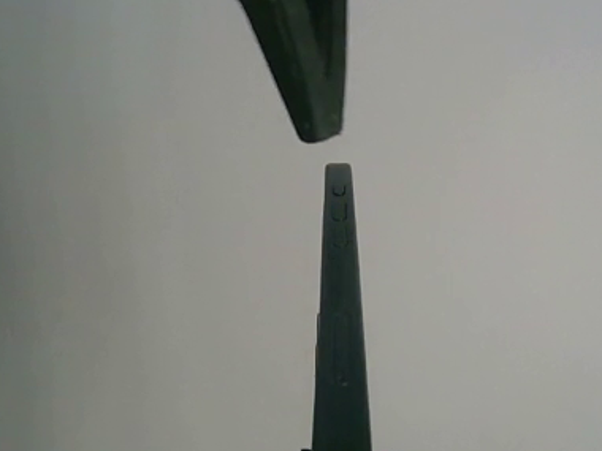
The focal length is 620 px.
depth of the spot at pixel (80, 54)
60.0 cm

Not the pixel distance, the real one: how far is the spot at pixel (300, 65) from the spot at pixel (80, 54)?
53.2 cm

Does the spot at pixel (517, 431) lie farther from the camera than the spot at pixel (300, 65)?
Yes

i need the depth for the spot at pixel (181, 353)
57.0 cm

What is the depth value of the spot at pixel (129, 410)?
56.4 cm

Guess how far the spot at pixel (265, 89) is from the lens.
59.6 cm

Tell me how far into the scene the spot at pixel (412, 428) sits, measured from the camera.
55.5 cm

